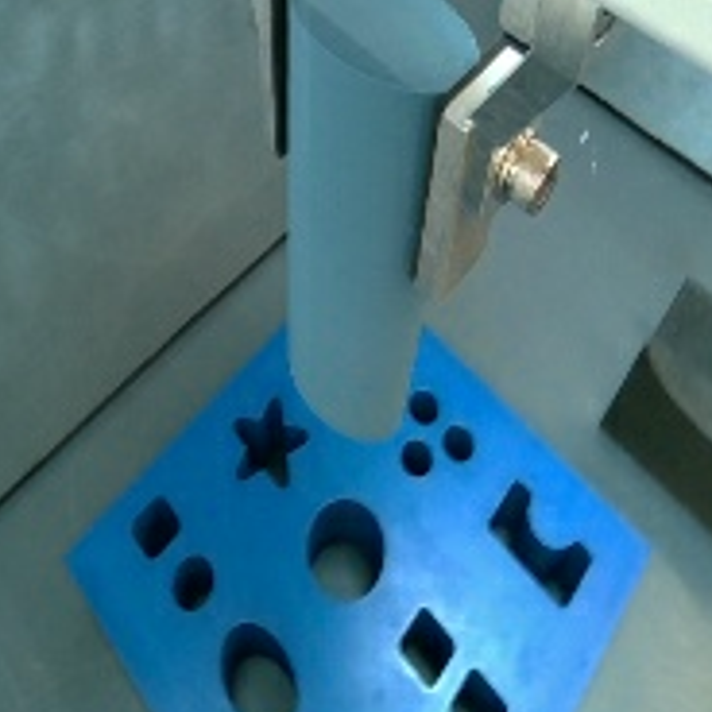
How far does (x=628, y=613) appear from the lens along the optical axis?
1.241ft

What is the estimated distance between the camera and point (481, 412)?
1.232 feet

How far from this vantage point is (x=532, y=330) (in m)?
0.465

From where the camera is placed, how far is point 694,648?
14.64 inches

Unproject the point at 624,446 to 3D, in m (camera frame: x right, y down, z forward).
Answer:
(0.181, 0.046, 0.419)

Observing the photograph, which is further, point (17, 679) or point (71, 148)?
point (71, 148)

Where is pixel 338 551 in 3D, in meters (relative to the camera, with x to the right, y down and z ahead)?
(-0.011, 0.090, 0.379)

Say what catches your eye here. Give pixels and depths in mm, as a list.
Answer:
- block (125, 539): 332 mm

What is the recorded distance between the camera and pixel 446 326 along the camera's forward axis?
0.464 metres

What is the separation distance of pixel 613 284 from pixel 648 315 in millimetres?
31

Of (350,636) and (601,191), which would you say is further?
(601,191)

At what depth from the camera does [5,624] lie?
0.357 metres

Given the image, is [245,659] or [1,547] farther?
[1,547]

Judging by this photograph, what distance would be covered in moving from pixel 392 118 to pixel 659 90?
21.09 inches

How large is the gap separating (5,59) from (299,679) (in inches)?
12.68

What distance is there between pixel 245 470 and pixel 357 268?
0.237 m

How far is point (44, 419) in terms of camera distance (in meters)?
0.395

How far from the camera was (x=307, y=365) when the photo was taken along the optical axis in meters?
0.181
